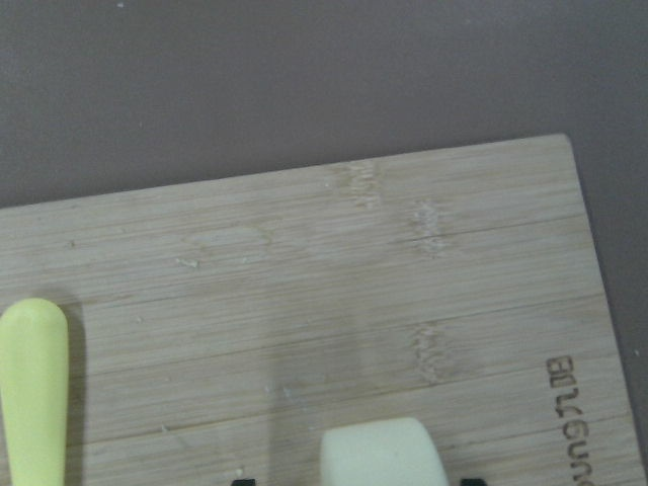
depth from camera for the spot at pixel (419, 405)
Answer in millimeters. It's 168 mm away.
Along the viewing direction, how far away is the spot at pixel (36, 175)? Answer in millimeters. Approximately 187 mm.
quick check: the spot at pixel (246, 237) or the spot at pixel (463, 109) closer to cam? The spot at pixel (246, 237) sits closer.
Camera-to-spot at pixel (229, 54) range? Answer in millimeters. Somewhere near 199 mm.
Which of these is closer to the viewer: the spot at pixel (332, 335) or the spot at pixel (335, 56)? the spot at pixel (332, 335)
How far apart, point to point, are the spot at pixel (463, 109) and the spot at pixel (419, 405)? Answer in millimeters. Just about 123 mm.
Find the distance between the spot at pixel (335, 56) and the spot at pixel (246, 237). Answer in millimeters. Around 90 mm, point to point.
